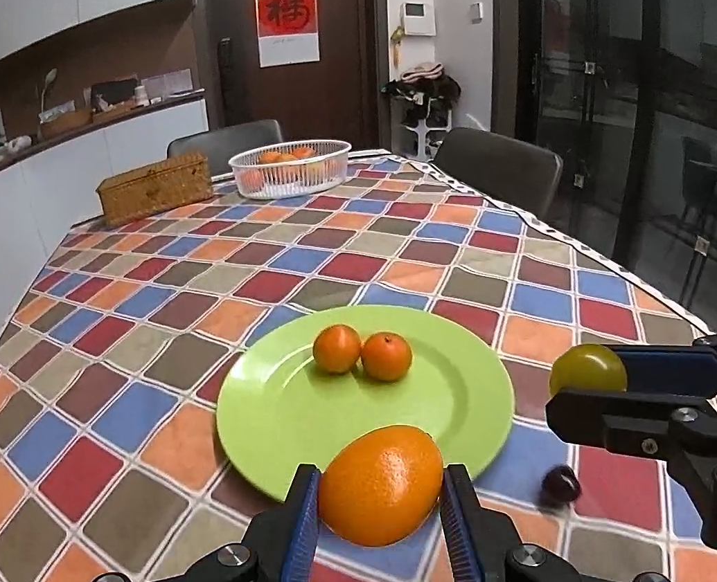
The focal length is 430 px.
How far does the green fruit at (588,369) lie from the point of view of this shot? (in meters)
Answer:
Somewhere near 0.123 m.
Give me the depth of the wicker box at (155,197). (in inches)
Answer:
33.1 in.
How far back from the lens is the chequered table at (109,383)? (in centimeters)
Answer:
About 36.3 cm.
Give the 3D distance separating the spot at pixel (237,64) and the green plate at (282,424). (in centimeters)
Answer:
~228.4 cm
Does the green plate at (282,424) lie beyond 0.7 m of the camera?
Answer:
no
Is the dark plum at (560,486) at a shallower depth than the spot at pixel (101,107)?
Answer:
yes
